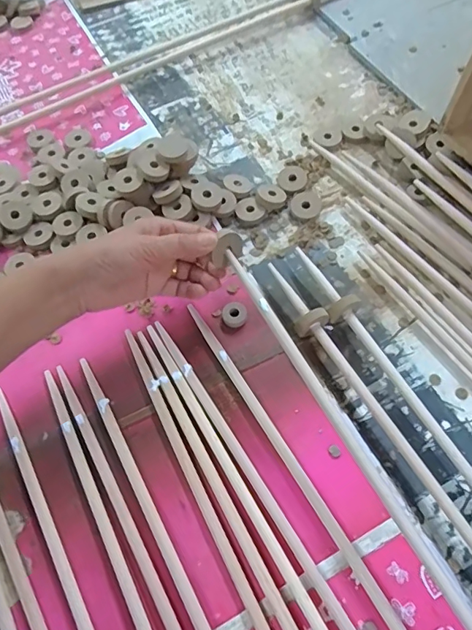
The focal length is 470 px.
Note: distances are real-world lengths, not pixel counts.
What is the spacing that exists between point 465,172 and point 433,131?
0.086m

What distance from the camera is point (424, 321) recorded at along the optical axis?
475 mm

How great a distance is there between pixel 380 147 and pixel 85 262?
40.1 centimetres

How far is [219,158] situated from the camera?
595mm

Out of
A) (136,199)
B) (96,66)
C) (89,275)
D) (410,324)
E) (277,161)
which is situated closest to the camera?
(89,275)

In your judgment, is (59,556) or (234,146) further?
(234,146)

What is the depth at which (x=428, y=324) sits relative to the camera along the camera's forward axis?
473 mm

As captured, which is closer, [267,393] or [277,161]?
[267,393]

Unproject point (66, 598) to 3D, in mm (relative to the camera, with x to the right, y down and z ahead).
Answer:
(-137, 229, 377)

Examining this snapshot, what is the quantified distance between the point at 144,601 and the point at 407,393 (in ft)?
0.949

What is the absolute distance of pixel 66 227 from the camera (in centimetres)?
53.4

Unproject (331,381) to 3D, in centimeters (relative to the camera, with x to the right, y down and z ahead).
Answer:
(9.2, 6.4, 45.1)

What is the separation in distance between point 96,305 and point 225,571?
0.247 metres

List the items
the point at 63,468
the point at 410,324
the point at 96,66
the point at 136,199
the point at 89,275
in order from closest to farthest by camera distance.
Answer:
the point at 89,275 → the point at 63,468 → the point at 410,324 → the point at 136,199 → the point at 96,66

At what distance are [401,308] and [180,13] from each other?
0.585m

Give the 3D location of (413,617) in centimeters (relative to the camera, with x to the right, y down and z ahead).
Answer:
(13.6, 23.1, 35.8)

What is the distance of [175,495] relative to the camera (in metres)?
0.416

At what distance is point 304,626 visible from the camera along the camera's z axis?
1.174 ft

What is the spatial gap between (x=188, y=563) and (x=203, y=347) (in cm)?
19.3

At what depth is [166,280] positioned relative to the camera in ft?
1.490

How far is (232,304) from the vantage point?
1.581 ft

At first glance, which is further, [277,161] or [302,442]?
[277,161]

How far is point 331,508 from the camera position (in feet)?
1.310
